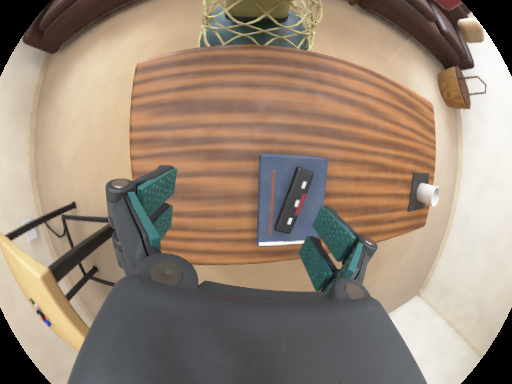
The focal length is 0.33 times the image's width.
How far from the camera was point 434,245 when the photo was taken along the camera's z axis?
1.328m

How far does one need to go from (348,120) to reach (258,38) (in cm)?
54.3

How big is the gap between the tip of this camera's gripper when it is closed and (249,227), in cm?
36.2

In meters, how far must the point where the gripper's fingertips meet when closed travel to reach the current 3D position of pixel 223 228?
0.366

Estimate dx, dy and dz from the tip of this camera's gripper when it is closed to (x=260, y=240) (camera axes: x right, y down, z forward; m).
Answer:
(0.021, 0.117, 0.334)

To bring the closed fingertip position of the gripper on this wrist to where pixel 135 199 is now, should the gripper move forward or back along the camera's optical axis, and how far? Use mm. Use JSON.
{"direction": "back", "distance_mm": 70}

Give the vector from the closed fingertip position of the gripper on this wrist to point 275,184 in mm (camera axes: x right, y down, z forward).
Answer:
(58, -38, 302)

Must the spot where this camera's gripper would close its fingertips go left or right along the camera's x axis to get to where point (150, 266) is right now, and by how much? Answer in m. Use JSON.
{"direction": "left", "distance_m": 0.017}

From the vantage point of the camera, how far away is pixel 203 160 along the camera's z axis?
1.397 feet

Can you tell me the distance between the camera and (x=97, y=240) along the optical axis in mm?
395

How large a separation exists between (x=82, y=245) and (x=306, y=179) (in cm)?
72.5

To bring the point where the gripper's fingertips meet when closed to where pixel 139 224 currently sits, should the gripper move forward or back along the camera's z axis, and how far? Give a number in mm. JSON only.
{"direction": "back", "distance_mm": 82}

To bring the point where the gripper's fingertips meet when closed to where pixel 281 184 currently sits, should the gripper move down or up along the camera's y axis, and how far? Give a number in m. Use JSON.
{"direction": "up", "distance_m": 0.039}

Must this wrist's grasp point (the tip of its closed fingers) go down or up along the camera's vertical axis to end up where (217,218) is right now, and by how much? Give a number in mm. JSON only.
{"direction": "down", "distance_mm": 55}

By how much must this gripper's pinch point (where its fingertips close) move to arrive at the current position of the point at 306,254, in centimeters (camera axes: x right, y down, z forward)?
(5.0, 3.2, 0.2)

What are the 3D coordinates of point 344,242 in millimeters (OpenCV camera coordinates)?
(55, 31, 92)

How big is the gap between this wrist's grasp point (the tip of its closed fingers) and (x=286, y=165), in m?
0.318

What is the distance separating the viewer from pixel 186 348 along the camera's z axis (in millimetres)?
18

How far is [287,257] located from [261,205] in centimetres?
21.3

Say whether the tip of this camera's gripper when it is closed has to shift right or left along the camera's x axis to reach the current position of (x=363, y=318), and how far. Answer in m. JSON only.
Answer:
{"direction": "right", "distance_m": 0.037}
